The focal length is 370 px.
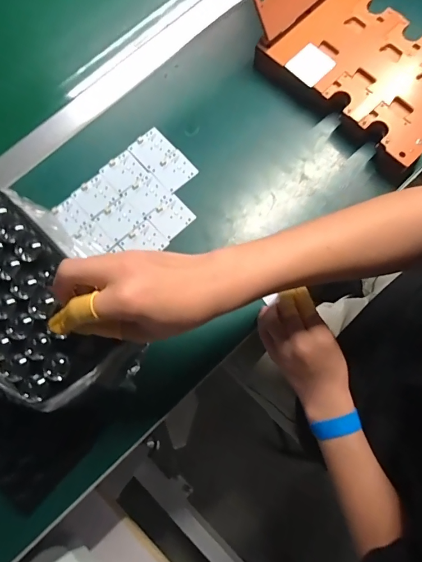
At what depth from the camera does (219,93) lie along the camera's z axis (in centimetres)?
51.2

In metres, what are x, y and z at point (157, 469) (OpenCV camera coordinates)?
(-0.138, 0.490, 0.972)

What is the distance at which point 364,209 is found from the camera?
330 mm

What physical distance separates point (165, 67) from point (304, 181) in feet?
0.822

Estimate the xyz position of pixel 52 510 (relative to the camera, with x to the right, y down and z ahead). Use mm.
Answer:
(-167, 242, 395)

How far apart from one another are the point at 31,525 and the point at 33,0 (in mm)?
748

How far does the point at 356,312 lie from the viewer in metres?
0.519

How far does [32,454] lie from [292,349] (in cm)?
30.8

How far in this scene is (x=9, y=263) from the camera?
0.324 m

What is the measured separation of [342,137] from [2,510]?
0.590 m

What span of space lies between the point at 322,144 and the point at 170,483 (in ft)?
2.872

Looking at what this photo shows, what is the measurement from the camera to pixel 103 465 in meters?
0.417

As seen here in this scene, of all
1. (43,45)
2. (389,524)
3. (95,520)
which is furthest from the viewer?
(43,45)

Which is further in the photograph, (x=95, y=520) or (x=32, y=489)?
(x=95, y=520)

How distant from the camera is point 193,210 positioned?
47.1 cm

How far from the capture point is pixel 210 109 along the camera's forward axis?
50.7cm

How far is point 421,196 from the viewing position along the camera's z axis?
12.85 inches

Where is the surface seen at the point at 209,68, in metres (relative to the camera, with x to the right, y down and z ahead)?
(-0.003, -0.292, 0.515)

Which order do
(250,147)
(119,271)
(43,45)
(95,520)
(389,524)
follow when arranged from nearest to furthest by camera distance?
1. (119,271)
2. (389,524)
3. (250,147)
4. (95,520)
5. (43,45)

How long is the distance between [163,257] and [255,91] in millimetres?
336

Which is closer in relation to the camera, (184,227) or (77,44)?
(184,227)

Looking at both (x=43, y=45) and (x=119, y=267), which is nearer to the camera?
(x=119, y=267)

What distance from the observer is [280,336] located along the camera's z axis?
1.311 feet
